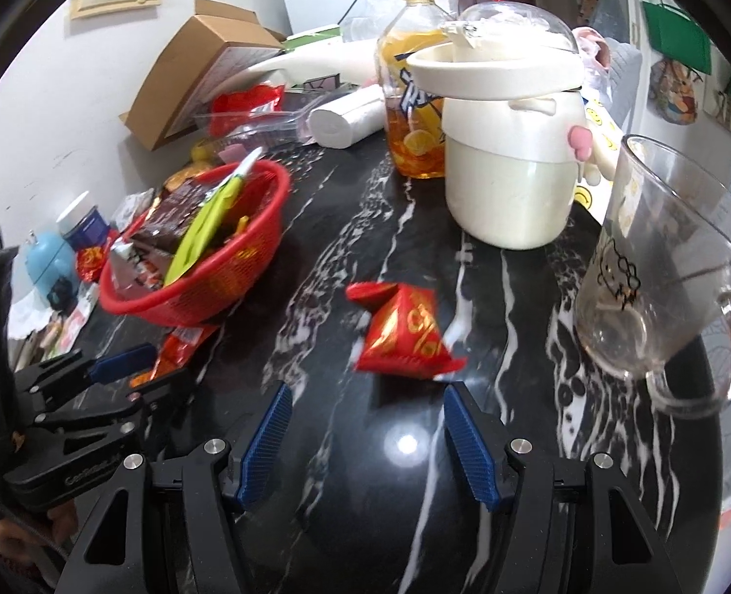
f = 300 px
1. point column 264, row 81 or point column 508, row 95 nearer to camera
point column 508, row 95
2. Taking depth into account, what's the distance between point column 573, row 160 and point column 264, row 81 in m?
0.537
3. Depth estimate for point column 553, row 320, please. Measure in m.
0.153
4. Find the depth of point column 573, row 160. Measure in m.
0.125
